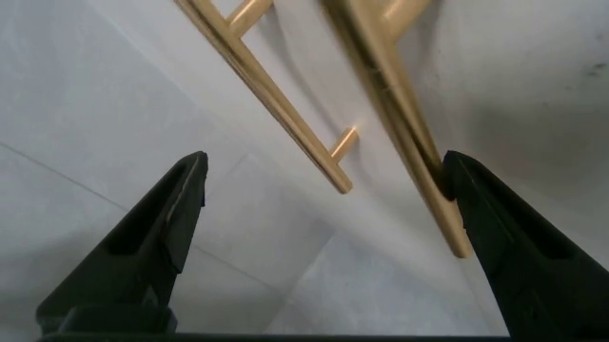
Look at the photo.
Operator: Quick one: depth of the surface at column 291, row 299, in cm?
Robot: 81.2 centimeters
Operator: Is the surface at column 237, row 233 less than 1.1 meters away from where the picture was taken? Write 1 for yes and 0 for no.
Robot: 1
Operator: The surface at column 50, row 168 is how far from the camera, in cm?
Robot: 44.3 centimeters
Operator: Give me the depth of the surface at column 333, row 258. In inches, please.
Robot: 31.7 inches
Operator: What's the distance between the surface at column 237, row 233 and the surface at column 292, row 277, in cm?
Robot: 22.5 centimeters
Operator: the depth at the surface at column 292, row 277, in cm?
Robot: 79.7 centimeters
